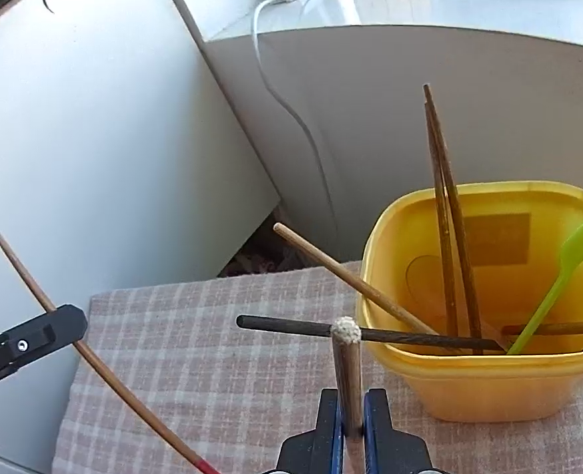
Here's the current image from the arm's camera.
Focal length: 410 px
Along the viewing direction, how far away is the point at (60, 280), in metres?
The point at (60, 280) lies at roughly 0.469 m from the camera.

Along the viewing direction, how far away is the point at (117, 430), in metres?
The point at (117, 430) lies at roughly 0.372 m from the camera.

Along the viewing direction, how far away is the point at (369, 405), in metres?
The point at (369, 405) lies at roughly 0.102 m from the camera.

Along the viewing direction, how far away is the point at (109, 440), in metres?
The point at (109, 440) lies at roughly 0.367 m from the camera.

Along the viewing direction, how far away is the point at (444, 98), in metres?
The point at (444, 98) lies at roughly 0.338 m from the camera.

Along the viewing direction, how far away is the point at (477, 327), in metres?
The point at (477, 327) lies at roughly 0.246 m from the camera.

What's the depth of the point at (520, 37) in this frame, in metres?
The point at (520, 37) has a depth from the camera of 0.248 m.

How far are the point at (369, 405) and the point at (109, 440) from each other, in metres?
Straight-line distance, the point at (369, 405) to the point at (109, 440): 0.381 m.

